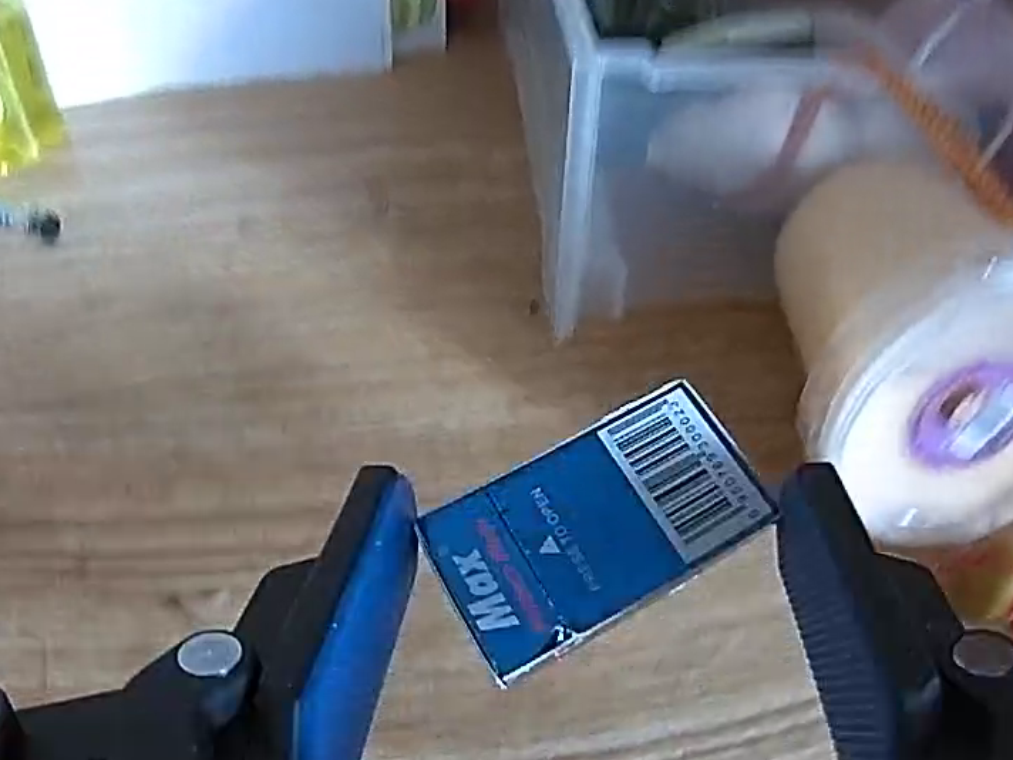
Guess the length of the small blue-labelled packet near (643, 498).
approximately 1.8 inches
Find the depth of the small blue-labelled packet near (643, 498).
approximately 4.7 inches
